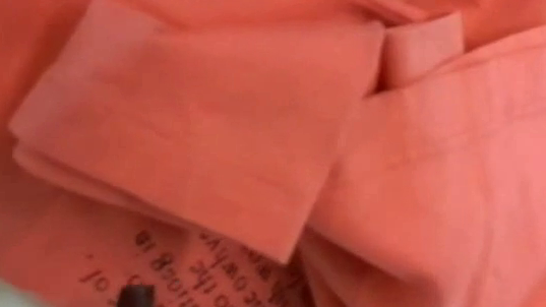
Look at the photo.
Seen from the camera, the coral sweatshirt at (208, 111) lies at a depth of 196mm.
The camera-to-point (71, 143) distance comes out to 196mm.
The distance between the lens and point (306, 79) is 198mm.
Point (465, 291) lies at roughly 222mm from the camera.
